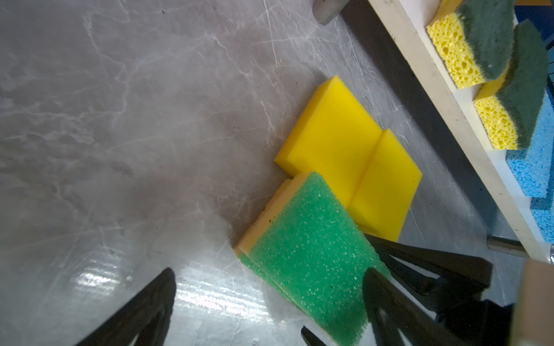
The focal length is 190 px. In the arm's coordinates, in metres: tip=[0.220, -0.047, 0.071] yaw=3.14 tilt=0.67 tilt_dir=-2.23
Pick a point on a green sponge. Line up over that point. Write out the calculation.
Green sponge: pixel (304, 244)
Where the gripper would land: (250, 262)
Offset right in the picture ≈ 0.037 m
Offset up in the picture ≈ 0.006 m
Picture right, in the arm's axes = (cos(yaw), sin(yaw)) = (cos(3.14), sin(3.14)) = (-1.000, 0.002)
Picture up, in the arm's axes = (-sin(yaw), cos(yaw)) = (-0.002, -1.000)
Move = offset right × picture right + offset up × picture up = 0.037 × (-1.000, 0.002) + 0.006 × (-0.002, -1.000) = (-0.037, -0.006) m
New position = tip + move = (0.220, -0.047) + (-0.037, -0.006) = (0.183, -0.053) m
Length of the move = √((-0.037)² + (-0.006)²) = 0.037 m
Already lined up (within 0.02 m)? 0.037 ≥ 0.02, so no
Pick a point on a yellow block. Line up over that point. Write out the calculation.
Yellow block: pixel (378, 208)
Where the gripper would land: (250, 262)
Offset right in the picture ≈ 0.129 m
Offset up in the picture ≈ 0.021 m
Picture right, in the arm's axes = (cos(yaw), sin(yaw)) = (cos(3.14), sin(3.14)) = (-1.000, 0.002)
Picture up, in the arm's axes = (-sin(yaw), cos(yaw)) = (-0.002, -1.000)
Move = offset right × picture right + offset up × picture up = 0.129 × (-1.000, 0.002) + 0.021 × (-0.002, -1.000) = (-0.129, -0.021) m
New position = tip + move = (0.220, -0.047) + (-0.129, -0.021) = (0.091, -0.068) m
Length of the move = √((-0.129)² + (-0.021)²) = 0.131 m
Already lined up (within 0.02 m)? 0.131 ≥ 0.02, so no
